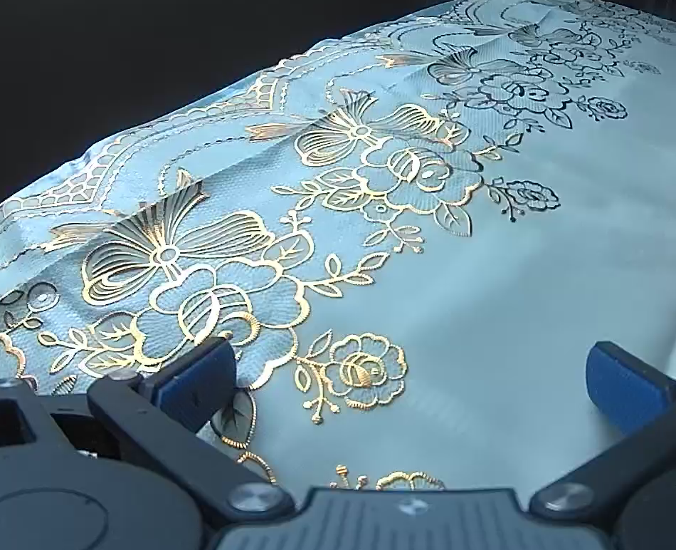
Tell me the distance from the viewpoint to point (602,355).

0.131 metres

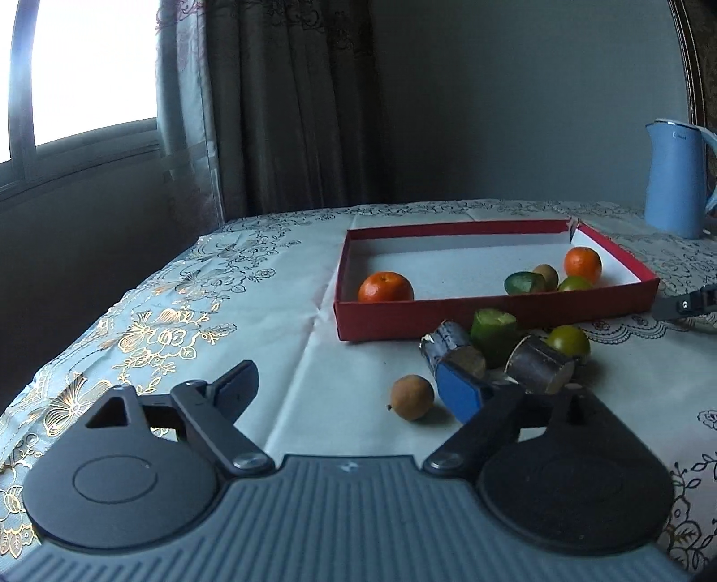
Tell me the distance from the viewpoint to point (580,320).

0.236 metres

